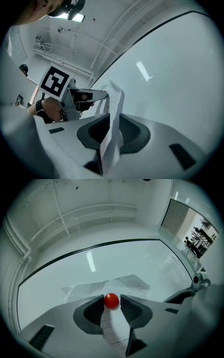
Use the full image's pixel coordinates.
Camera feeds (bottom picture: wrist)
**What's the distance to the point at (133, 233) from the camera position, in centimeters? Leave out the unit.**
101

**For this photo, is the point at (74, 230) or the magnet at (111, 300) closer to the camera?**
magnet at (111, 300)

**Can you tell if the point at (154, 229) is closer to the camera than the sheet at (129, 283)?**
Nope.

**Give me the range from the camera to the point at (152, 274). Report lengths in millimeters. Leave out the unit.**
136

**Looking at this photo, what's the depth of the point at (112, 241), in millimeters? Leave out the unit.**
200

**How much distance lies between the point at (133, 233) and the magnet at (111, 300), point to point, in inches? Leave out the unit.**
53

